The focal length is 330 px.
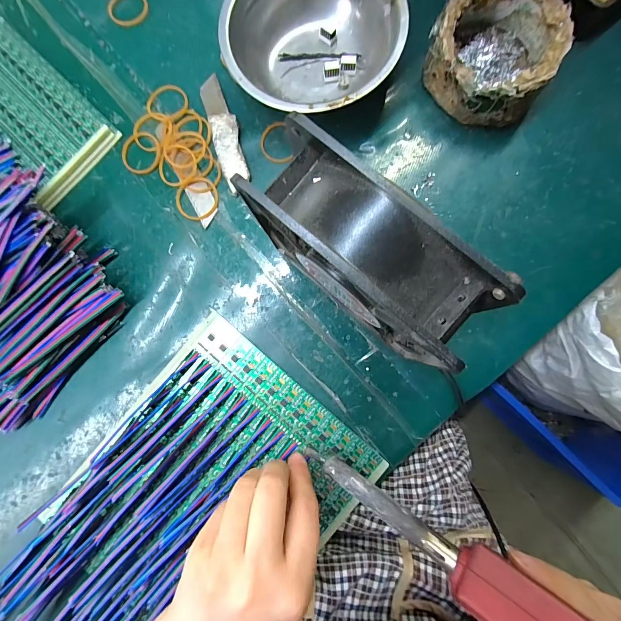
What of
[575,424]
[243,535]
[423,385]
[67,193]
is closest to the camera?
[243,535]

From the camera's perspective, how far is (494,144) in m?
0.24

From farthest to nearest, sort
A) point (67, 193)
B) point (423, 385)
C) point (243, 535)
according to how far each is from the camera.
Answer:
point (67, 193) > point (423, 385) > point (243, 535)

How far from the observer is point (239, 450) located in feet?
0.79

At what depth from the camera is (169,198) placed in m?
0.26

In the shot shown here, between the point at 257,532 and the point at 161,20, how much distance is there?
1.274ft

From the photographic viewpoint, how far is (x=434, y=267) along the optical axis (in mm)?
130

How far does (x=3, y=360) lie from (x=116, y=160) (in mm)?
169

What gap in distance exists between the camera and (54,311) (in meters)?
0.23

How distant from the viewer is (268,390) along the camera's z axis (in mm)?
241

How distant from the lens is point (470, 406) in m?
0.93

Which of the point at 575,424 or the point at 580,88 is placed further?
the point at 575,424

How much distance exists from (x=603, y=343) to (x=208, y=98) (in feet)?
1.93

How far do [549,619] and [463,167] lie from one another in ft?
0.85

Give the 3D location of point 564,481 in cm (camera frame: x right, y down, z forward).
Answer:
(68.3, 46.0, 89.7)

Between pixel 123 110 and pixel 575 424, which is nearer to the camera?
pixel 123 110

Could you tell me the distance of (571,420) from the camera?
878 millimetres

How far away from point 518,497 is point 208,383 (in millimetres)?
1058

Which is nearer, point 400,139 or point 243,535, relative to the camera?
point 243,535

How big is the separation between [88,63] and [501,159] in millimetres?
346

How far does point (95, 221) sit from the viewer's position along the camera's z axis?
0.871 feet

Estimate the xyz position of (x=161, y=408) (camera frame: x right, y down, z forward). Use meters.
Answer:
(-0.109, 0.071, 0.244)

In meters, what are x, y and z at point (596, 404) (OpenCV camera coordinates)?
(0.461, 0.152, 0.533)
